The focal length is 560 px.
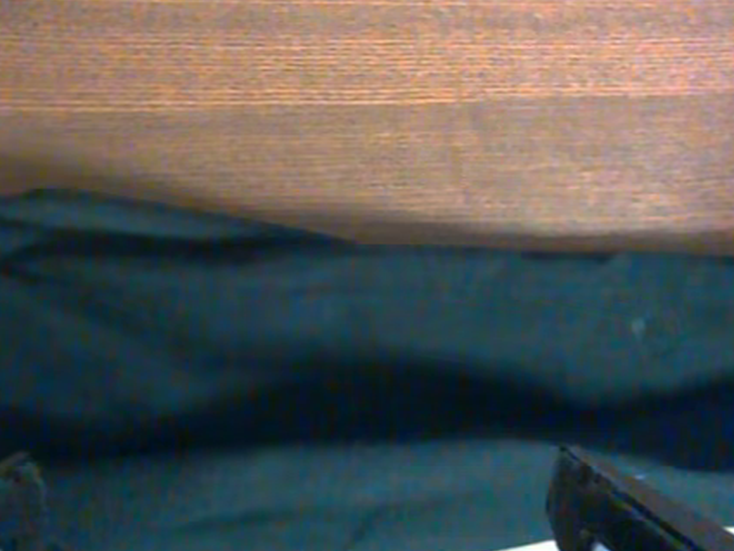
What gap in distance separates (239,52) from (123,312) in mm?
140

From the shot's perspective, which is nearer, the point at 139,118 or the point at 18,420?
the point at 18,420

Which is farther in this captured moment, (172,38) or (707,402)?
(707,402)

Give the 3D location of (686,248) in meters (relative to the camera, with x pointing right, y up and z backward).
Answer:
(0.166, 0.014, -0.315)

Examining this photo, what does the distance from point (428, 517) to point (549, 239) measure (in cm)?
15.2

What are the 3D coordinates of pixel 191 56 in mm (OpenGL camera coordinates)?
(-88, 109, -272)

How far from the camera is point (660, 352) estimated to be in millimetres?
309

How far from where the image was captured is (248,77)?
10.89 inches

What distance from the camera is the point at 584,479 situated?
0.09m

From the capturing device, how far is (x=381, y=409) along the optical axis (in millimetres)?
275

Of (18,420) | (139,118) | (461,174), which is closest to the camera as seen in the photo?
(18,420)

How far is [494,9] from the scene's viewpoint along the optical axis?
0.30m

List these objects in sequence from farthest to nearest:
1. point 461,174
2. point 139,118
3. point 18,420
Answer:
1. point 461,174
2. point 139,118
3. point 18,420

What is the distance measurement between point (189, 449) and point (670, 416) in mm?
242

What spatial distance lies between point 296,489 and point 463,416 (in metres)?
0.09

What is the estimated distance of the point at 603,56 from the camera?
1.009ft

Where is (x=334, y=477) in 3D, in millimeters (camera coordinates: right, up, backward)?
(-15, -94, -260)

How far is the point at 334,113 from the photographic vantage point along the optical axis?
0.933 feet

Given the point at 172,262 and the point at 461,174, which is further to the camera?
the point at 461,174

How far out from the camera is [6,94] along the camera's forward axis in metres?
0.26

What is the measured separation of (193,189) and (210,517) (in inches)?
6.13

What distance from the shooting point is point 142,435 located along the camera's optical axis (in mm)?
251

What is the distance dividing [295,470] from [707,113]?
282mm
